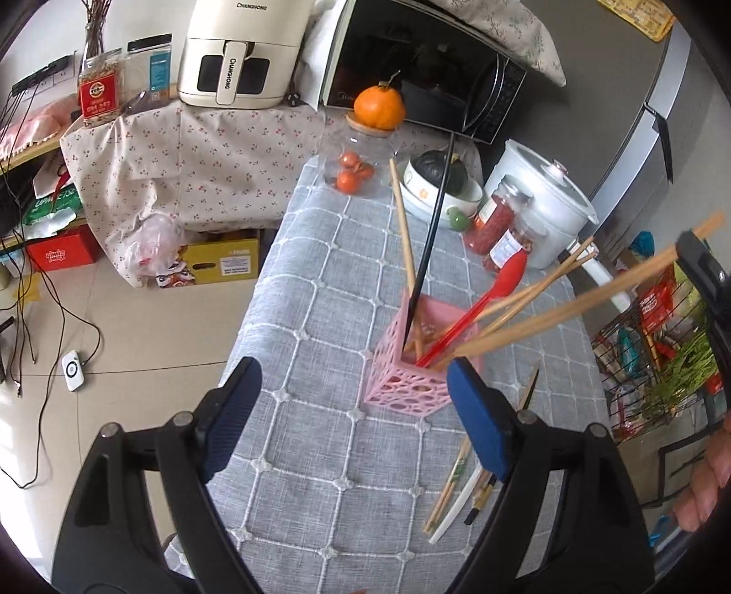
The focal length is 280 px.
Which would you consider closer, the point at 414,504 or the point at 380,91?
the point at 414,504

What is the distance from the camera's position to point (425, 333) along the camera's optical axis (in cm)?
25.8

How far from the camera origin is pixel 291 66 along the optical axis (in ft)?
1.353

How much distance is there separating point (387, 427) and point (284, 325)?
5.81 inches

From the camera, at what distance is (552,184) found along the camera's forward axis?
0.351m

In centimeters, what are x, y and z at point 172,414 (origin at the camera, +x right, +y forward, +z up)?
(-36.7, 44.2, -25.7)

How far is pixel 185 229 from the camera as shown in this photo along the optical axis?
1.599 feet

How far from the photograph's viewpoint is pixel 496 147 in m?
0.673

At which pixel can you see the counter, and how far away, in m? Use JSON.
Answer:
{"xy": [320, 283], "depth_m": 0.330}

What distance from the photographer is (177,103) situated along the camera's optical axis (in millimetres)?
364

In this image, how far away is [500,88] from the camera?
45.0 centimetres

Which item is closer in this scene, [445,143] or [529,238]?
[529,238]

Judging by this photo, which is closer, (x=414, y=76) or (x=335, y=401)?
(x=335, y=401)

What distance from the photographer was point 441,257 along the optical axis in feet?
1.396

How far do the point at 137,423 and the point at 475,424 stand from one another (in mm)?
623

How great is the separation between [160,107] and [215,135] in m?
0.141

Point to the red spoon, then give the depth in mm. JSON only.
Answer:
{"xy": [475, 311], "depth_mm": 220}

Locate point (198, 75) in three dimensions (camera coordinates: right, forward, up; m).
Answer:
(-0.275, 0.335, 0.378)

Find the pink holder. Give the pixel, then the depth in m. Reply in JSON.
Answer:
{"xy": [410, 369], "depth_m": 0.185}

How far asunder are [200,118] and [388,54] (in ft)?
1.176
